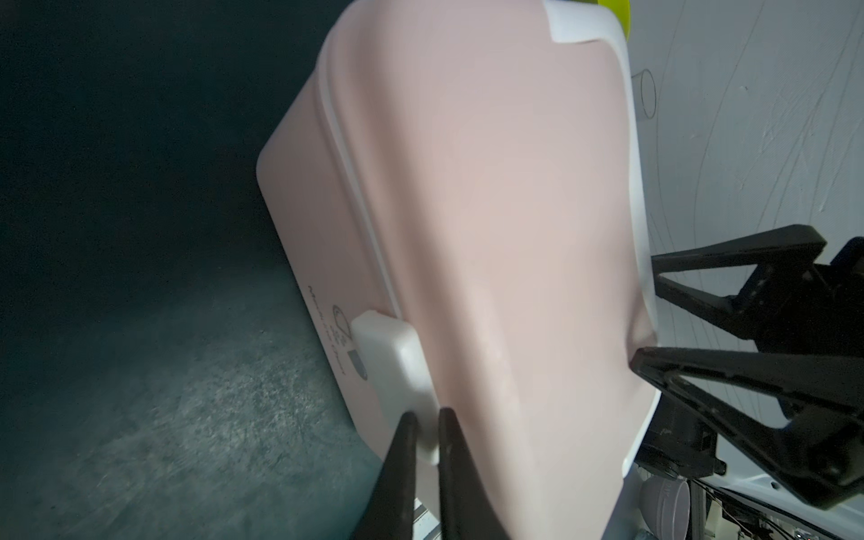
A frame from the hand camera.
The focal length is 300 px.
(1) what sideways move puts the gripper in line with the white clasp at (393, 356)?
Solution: left by 1.1 centimeters
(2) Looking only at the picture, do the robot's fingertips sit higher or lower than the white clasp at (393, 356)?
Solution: lower
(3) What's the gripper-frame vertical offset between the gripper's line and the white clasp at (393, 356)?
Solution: up by 2.3 centimeters
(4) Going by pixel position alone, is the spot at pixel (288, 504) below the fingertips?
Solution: yes
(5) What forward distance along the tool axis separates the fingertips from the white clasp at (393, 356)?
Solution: 0.8 centimeters
